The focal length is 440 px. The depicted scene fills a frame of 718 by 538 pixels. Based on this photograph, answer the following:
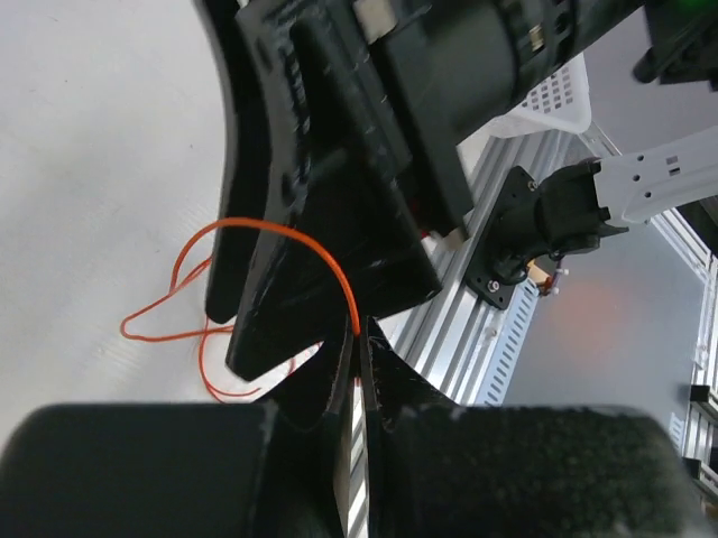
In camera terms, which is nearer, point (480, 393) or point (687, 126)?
point (480, 393)

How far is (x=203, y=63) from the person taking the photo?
0.399 m

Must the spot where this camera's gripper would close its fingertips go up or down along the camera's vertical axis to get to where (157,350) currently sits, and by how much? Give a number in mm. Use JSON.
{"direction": "down", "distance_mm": 40}

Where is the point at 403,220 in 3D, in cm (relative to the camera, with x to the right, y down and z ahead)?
(1.3, -1.7, 13.4)

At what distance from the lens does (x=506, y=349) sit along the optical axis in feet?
1.754

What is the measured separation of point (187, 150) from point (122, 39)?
0.345 feet

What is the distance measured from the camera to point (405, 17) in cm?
10.3

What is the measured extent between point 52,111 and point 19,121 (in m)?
0.023

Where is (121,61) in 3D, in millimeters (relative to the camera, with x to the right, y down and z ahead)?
(-199, -179, 362)

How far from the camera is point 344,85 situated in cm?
10.5

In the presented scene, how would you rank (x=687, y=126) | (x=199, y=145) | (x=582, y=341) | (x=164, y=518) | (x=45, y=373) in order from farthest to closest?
(x=687, y=126), (x=582, y=341), (x=199, y=145), (x=45, y=373), (x=164, y=518)

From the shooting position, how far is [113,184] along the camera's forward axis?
34.2cm

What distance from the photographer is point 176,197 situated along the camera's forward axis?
365mm

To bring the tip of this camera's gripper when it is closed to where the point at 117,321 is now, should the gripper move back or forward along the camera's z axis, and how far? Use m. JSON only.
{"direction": "forward", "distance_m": 0.177}

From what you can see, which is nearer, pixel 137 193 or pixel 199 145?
pixel 137 193

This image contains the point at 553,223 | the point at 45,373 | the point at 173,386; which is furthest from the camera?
the point at 553,223

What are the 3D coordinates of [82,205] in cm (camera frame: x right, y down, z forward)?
(-21.0, -5.3, 32.9)

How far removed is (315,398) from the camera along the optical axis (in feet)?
0.266

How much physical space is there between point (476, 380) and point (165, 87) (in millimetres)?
429

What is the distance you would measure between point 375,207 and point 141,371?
0.906 ft

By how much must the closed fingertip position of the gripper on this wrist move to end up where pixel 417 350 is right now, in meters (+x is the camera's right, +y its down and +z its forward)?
(0.062, 0.061, 0.317)

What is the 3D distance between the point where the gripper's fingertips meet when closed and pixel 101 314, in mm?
257

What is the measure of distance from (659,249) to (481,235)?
0.431 m

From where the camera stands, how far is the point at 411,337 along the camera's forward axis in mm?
465

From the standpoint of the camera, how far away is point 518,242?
52.2 cm

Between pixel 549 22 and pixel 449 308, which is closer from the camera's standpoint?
pixel 549 22

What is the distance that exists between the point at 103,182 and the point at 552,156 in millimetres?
585
